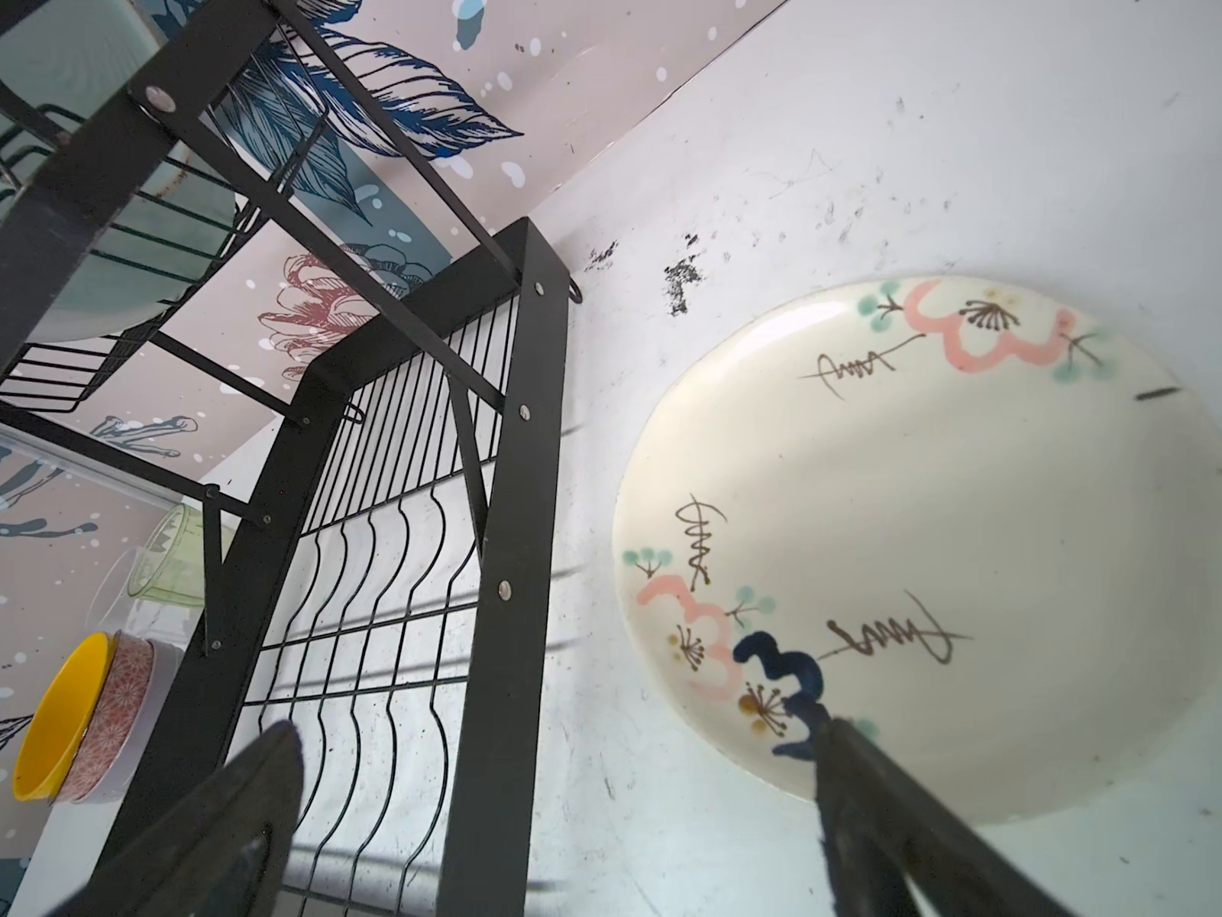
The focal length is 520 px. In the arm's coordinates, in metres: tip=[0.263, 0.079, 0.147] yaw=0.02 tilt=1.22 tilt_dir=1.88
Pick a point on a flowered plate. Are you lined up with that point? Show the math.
Flowered plate: pixel (931, 523)
Going straight down, the gripper lands at: (787, 802)
Gap right in the picture ≈ 0.075 m
Gap up in the picture ≈ 0.075 m
Picture right, in the arm's axes = (cos(yaw), sin(yaw)) = (cos(0.02), sin(0.02)) = (1.000, 0.020)
Picture up, in the arm's axes = (-sin(yaw), cos(yaw)) = (-0.020, 1.000)
Move = gap right * picture right + gap up * picture up = 0.075 * (1.000, 0.020) + 0.075 * (-0.020, 1.000) = (0.073, 0.076) m
Goal = tip + move = (0.263, 0.079) + (0.073, 0.076) = (0.336, 0.155) m
Length of the move = sqrt(0.073^2 + 0.076^2) = 0.105 m
Lined up (within 0.02 m)? 0.105 >= 0.02, so no
